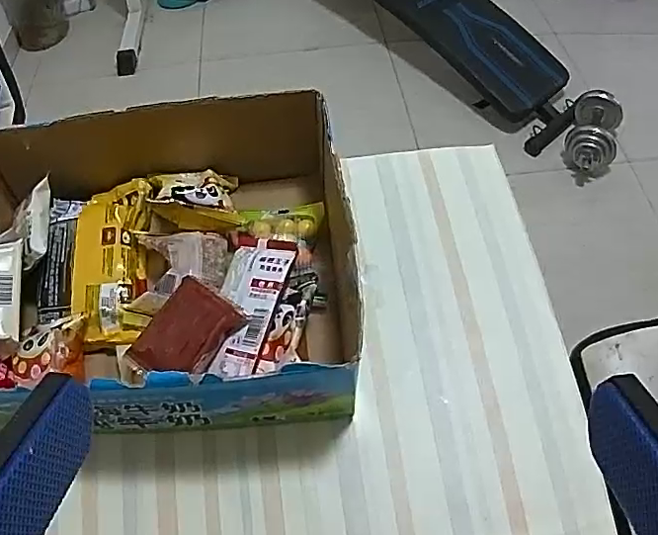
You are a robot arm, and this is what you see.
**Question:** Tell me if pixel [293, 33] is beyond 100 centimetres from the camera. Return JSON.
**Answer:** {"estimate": true}

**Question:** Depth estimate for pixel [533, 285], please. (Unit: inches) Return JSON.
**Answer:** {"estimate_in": 20.9}

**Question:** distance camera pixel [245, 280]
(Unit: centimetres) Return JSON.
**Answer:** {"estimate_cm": 48.3}

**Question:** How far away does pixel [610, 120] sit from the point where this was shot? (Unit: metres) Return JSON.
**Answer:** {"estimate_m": 1.512}

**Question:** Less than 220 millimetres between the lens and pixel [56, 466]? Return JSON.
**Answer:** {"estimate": true}

